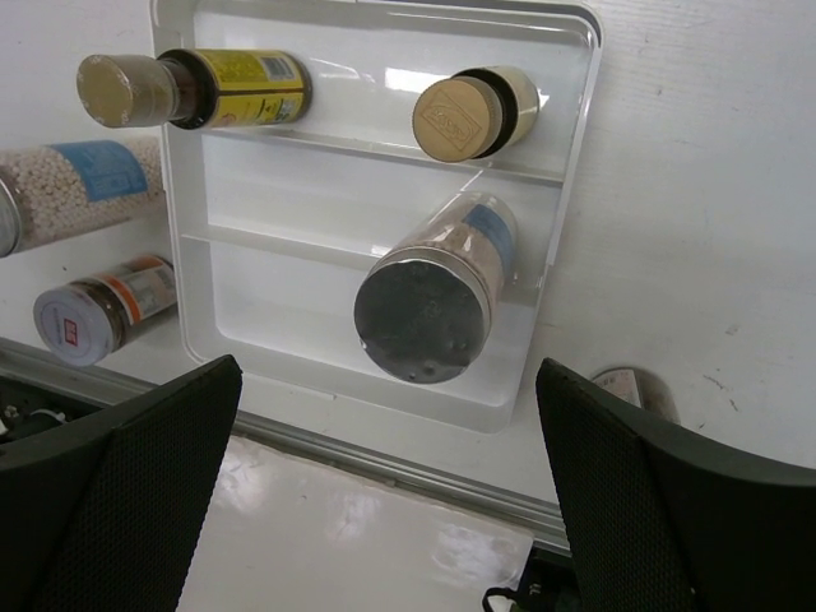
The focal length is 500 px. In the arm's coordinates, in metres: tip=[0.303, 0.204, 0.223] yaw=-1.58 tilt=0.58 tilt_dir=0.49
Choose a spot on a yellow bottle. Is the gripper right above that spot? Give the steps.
Yellow bottle: pixel (217, 91)
Where the gripper would land: (437, 302)
Error right in the image: about -0.126 m
Error up in the image: about 0.081 m
Image right, in the arm's axes = (cos(yaw), sin(yaw)) = (cos(-1.58), sin(-1.58)) = (-0.009, -1.000)
Image up, in the arm's axes = (-sin(yaw), cos(yaw)) = (1.000, -0.009)
Move = error right * image right + error up * image up = -0.126 * (-0.009, -1.000) + 0.081 * (1.000, -0.009) = (0.082, 0.125) m
Goal = tip + move = (0.303, 0.204) + (0.082, 0.125) = (0.385, 0.329) m
Distance to move = sqrt(0.082^2 + 0.125^2) = 0.149 m
Lined up (within 0.02 m)? 0.149 >= 0.02, so no
